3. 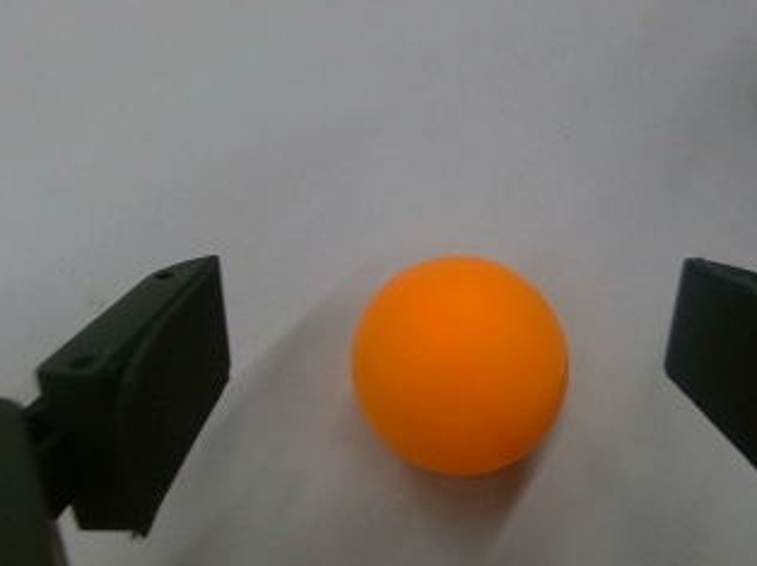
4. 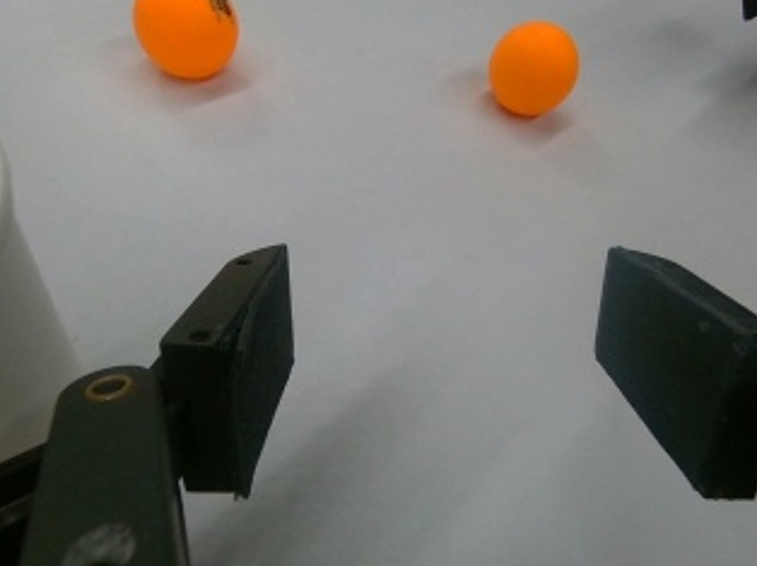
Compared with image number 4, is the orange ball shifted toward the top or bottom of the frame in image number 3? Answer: bottom
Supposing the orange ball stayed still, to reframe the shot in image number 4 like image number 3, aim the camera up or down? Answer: up
